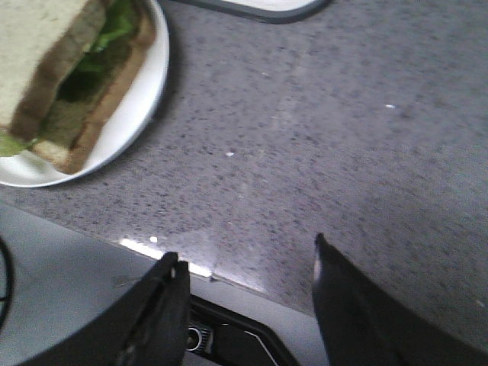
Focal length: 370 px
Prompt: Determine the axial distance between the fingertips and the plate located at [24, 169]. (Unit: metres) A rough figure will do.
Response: 0.17

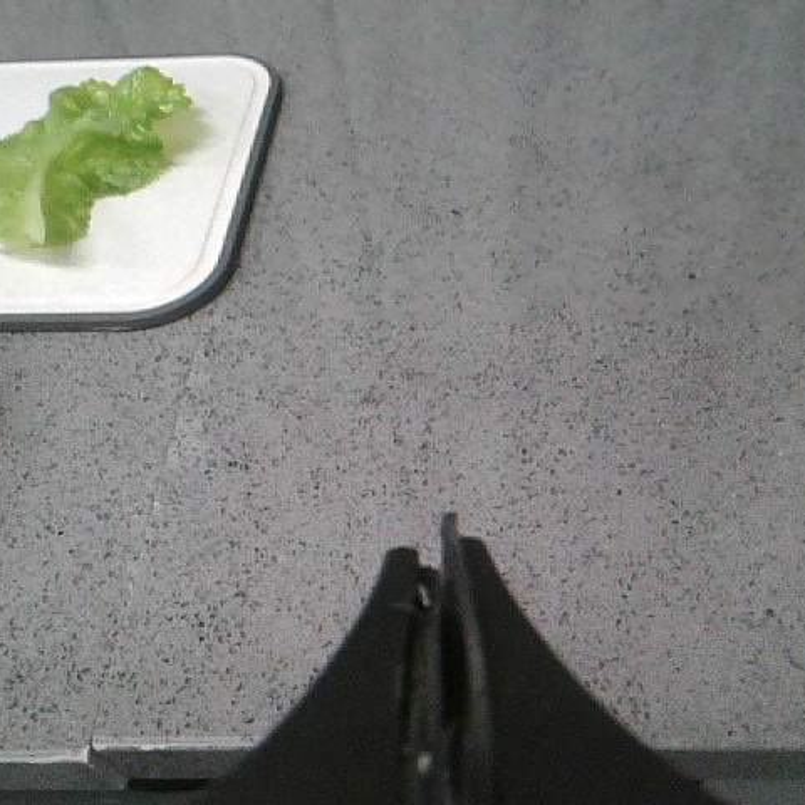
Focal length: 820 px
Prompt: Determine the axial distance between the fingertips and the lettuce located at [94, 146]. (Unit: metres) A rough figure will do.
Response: 0.38

